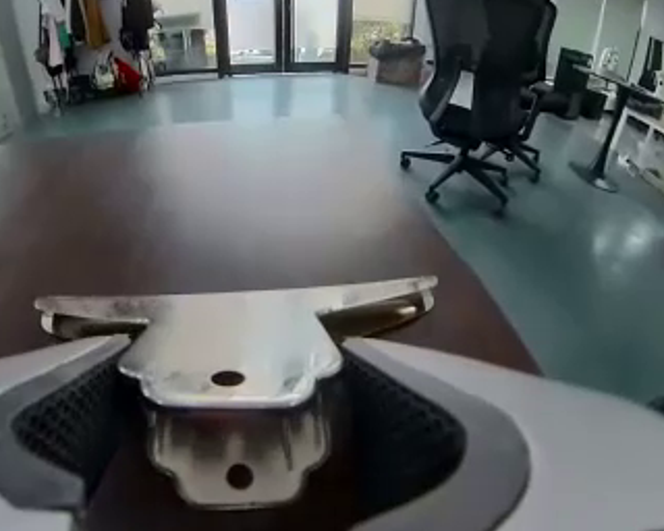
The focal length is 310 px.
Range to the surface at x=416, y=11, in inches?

125.9 inches

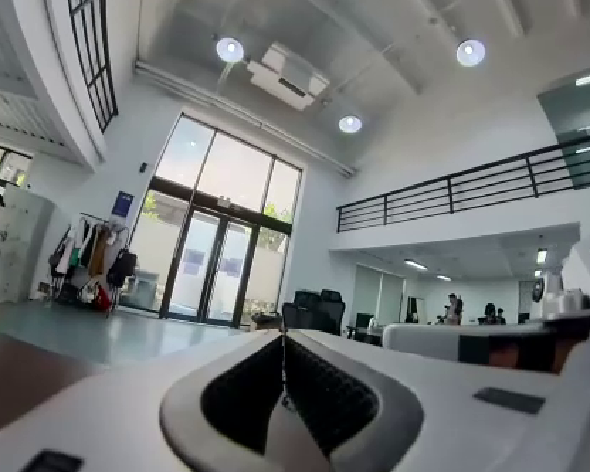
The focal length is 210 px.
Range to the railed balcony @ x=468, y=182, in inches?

125.8 inches

